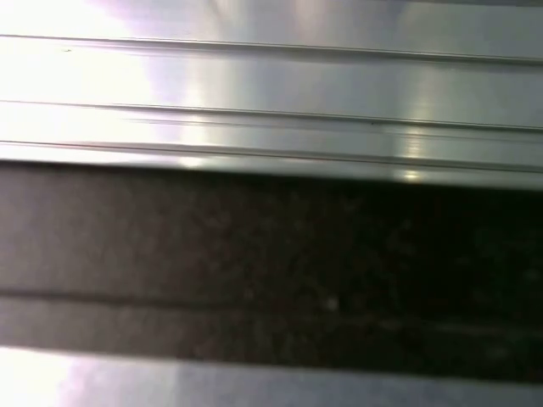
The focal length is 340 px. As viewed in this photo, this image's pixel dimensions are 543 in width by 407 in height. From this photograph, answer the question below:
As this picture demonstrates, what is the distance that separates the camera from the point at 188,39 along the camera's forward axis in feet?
0.60

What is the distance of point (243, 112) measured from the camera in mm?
179
